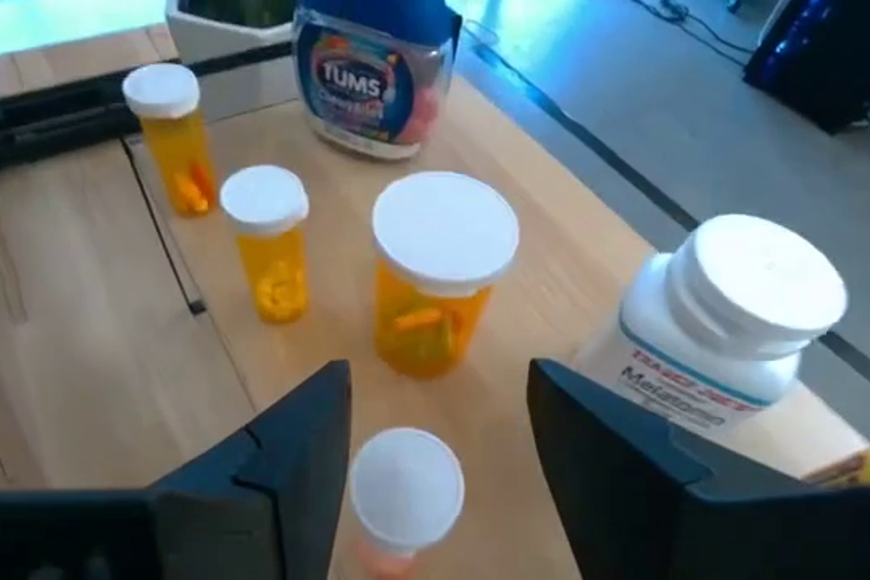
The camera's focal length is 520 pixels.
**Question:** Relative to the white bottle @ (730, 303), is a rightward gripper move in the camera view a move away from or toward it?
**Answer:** Toward

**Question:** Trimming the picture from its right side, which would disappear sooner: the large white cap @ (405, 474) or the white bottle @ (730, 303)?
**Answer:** The white bottle

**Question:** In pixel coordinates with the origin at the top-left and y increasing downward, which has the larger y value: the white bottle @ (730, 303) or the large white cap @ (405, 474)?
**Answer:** The large white cap

